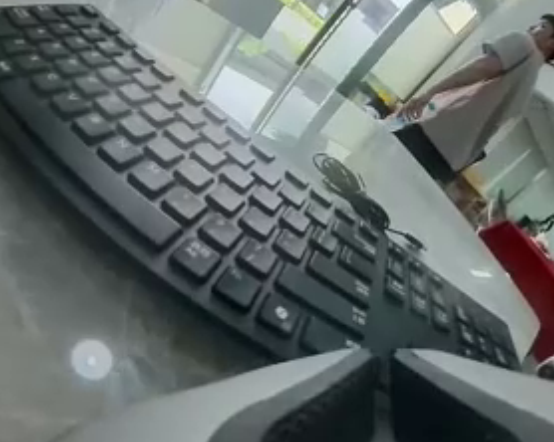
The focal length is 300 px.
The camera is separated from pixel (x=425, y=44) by 3.117 m.
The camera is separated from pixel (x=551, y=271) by 0.911 m.
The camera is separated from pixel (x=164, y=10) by 0.351 m.
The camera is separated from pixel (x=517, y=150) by 4.344 m.
